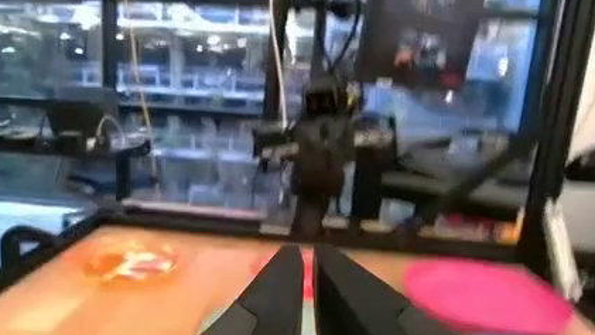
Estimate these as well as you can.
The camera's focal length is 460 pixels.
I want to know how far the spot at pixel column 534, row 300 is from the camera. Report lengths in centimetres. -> 64 centimeters
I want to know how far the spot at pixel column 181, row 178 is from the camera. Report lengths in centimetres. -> 331 centimeters
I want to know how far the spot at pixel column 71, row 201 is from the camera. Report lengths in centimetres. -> 298 centimeters
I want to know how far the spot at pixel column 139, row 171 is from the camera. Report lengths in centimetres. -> 233 centimeters
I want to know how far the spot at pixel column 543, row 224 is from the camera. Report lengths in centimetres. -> 73 centimeters
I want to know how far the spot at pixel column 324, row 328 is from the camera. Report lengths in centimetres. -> 9 centimeters
